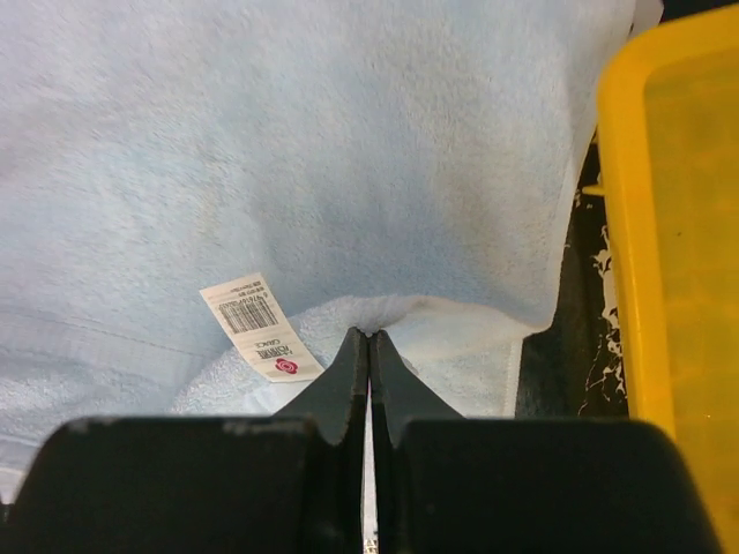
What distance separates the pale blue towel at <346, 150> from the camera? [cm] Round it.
roughly 22 cm
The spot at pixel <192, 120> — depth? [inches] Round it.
roughly 9 in
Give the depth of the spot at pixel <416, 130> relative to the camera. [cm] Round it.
roughly 21 cm
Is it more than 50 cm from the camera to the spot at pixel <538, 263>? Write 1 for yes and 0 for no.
0
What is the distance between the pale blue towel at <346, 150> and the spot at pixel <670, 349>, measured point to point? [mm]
roughly 186 mm
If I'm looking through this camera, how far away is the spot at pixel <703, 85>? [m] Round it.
roughly 0.19 m
